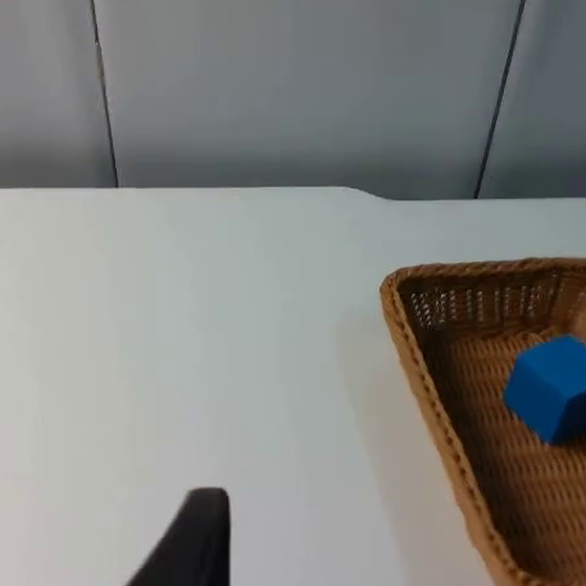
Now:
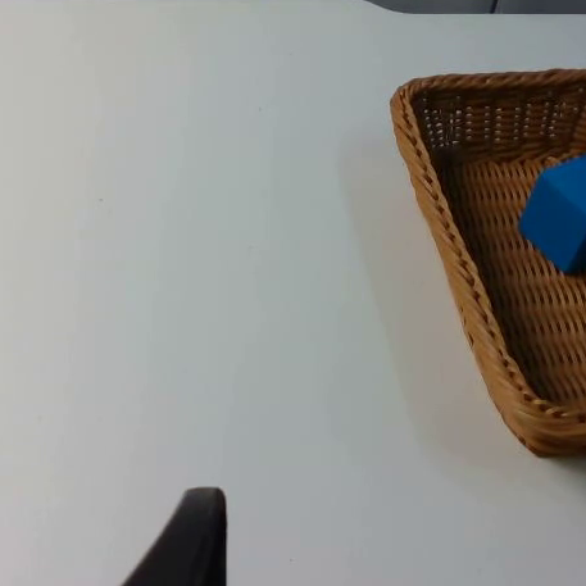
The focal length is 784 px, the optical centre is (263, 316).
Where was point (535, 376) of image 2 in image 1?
[525, 545]
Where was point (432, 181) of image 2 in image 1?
[419, 362]
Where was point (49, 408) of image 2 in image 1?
[69, 581]
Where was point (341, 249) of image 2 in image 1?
[341, 421]
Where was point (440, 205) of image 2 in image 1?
[427, 385]
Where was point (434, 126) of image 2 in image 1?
[421, 307]
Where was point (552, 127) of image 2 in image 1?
[530, 307]
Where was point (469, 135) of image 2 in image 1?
[455, 315]
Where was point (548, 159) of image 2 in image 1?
[529, 335]
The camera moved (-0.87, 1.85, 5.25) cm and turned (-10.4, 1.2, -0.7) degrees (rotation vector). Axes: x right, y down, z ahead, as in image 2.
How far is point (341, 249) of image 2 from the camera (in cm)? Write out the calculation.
In image 1: (341, 421)
Lens distortion: small
With the camera's turn undone = (341, 421) rotated by (10.4, -1.2, 0.7) degrees = (323, 279)
Shift in y = 279 - 249 = 30 px
Pixels from centre = 279 - 316 = -37 px
Depth = (focal length × move down - pixels from centre × move ahead) / shift = (784 × 1.85 - (-37) × 5.25) / 30 = (1450.4 - (-194.25)) / 30 = 1644.65 / 30 = 54.8 cm
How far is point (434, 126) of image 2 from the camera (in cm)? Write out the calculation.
In image 1: (421, 307)
Lens distortion: small
With the camera's turn undone = (421, 307) rotated by (10.4, -1.2, 0.7) degrees = (408, 165)
Shift in y = 165 - 126 = 39 px
Pixels from centre = 165 - 316 = -151 px
Depth = (focal length × move down - pixels from centre × move ahead) / shift = (784 × 1.85 - (-151) × 5.25) / 39 = (1450.4 - (-792.75)) / 39 = 2243.15 / 39 = 57.5 cm
